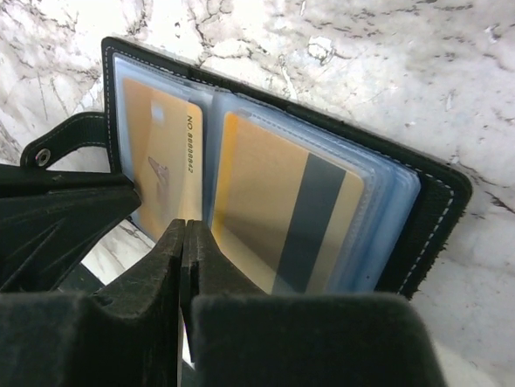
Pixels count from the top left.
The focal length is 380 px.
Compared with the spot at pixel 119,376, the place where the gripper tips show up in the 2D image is higher.
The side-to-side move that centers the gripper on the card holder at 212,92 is 0.010m right.
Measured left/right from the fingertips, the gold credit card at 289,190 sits 0.034m right.
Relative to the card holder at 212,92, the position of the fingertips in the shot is lower.
